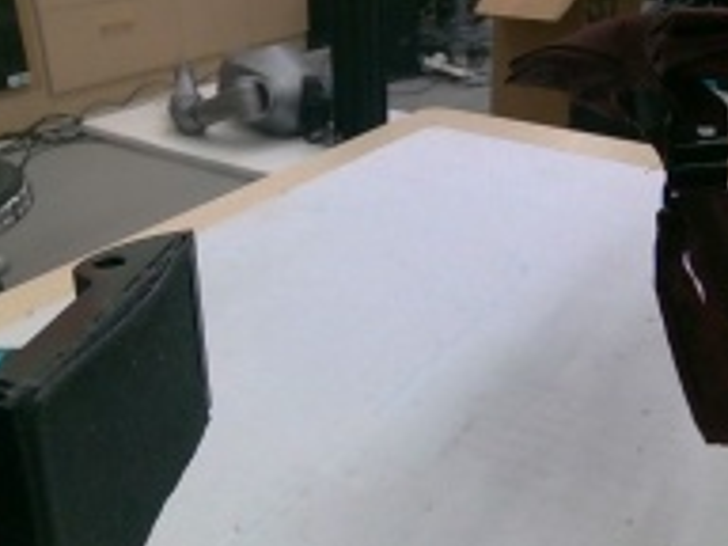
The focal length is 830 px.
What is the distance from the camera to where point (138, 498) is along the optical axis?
0.082 m

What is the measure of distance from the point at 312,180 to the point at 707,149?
1.471ft

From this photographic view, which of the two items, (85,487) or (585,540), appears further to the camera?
(585,540)

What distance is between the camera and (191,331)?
96mm

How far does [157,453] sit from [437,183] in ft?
1.723

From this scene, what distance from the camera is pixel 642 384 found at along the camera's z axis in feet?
1.226

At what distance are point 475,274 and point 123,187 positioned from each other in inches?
80.14

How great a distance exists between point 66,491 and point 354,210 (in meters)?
0.496

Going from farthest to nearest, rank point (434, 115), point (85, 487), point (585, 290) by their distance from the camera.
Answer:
point (434, 115), point (585, 290), point (85, 487)

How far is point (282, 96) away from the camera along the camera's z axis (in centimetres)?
249.9

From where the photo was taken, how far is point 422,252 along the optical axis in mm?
504

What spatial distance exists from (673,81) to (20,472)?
170mm

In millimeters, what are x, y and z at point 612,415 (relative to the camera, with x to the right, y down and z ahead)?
(109, 62, 354)

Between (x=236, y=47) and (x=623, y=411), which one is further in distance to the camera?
(x=236, y=47)

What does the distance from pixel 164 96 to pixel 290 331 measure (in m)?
2.882

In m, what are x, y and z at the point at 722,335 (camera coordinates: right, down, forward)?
(0.088, 0.015, 0.194)

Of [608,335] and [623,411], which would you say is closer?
[623,411]

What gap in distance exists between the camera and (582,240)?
1.677ft

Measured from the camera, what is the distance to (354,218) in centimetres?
54.9

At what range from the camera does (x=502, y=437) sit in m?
0.345

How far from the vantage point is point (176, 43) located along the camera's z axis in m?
3.160

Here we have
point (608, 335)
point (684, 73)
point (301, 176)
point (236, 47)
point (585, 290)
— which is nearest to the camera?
point (684, 73)

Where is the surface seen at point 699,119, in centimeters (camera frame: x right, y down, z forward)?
(8.0, -3.7, 18.8)
